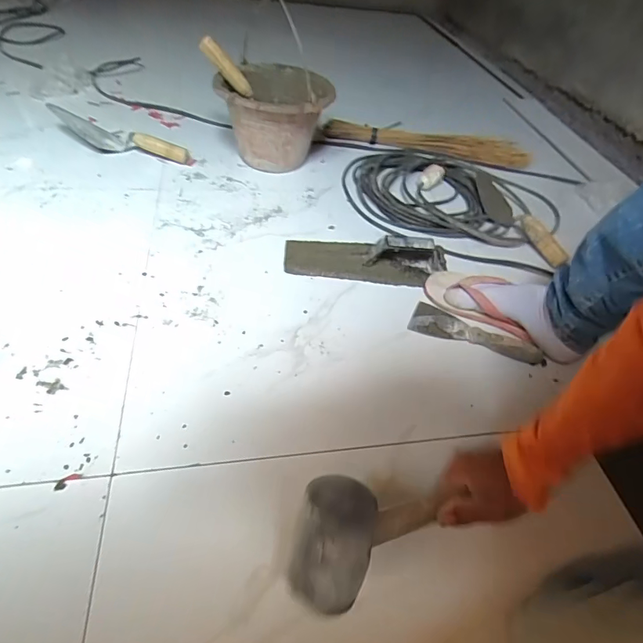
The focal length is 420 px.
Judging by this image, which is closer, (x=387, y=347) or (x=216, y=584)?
(x=216, y=584)

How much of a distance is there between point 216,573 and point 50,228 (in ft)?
2.20

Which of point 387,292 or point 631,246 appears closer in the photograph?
point 631,246

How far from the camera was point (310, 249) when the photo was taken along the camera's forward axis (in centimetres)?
78.4

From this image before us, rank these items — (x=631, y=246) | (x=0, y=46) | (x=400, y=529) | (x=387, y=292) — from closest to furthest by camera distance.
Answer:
1. (x=400, y=529)
2. (x=631, y=246)
3. (x=387, y=292)
4. (x=0, y=46)

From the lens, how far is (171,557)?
0.42 meters

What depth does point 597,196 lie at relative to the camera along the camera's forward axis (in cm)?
107.9

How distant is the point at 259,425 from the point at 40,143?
2.924 feet

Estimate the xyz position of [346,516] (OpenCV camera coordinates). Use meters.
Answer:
(0.018, 0.145, 0.310)

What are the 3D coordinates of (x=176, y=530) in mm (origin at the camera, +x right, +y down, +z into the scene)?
(-151, 218, 434)

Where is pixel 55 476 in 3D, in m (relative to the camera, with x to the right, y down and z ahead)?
(-0.296, 0.172, 0.463)

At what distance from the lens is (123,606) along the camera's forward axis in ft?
1.25

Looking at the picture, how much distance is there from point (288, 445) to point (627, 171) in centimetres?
143.8

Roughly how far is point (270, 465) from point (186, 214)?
1.814 ft

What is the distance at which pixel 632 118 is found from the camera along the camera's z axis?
1.29 m

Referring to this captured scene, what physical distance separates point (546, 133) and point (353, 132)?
776 millimetres

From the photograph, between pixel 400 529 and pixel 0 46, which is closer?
pixel 400 529

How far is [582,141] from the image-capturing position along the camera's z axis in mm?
1408

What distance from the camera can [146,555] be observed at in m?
0.41

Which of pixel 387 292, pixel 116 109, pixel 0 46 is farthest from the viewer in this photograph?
pixel 0 46

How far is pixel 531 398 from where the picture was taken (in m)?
0.62

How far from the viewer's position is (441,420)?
569 millimetres

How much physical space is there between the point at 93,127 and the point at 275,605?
106.6cm
